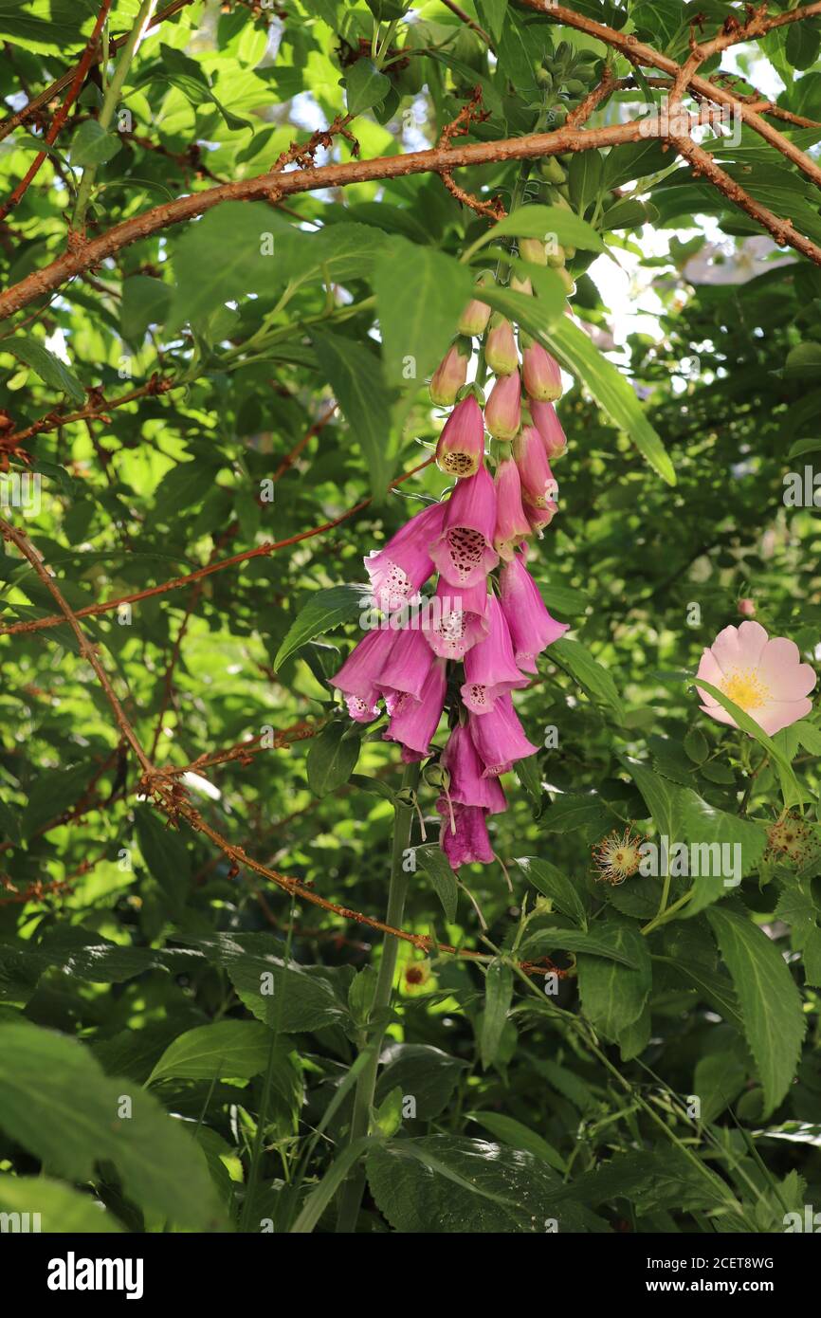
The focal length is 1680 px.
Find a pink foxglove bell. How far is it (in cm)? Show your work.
Pixel: (468, 533)
Endpoints: (459, 584), (483, 463)
Size in the image = √((483 − 459)² + (584 − 463)²) = 123 px
True size ≈ 4.7 cm
Depth = focal length × true size ÷ size in the image = 1680 × 4.7 ÷ 123 = 64.2 cm
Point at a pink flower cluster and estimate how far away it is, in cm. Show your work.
Pixel: (466, 595)
Endpoints: (451, 861), (506, 323)
Size in the image = √((506 − 451)² + (861 − 323)²) = 541 px
True size ≈ 20.9 cm
Depth = focal length × true size ÷ size in the image = 1680 × 20.9 ÷ 541 = 64.9 cm
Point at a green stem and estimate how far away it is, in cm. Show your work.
Pixel: (380, 1009)
Endpoints: (348, 1230), (415, 763)
Size in the image = √((415 − 348)² + (1230 − 763)²) = 472 px
True size ≈ 19.2 cm
Depth = focal length × true size ÷ size in the image = 1680 × 19.2 ÷ 472 = 68.3 cm
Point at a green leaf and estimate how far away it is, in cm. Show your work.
Pixel: (463, 1188)
Endpoints: (368, 1175), (576, 1209)
Size in the image = √((576 − 368)² + (1209 − 1175)²) = 211 px
True size ≈ 8.1 cm
Depth = focal length × true size ÷ size in the image = 1680 × 8.1 ÷ 211 = 64.5 cm
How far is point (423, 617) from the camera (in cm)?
64.8
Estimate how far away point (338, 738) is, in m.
0.687
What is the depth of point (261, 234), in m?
0.473
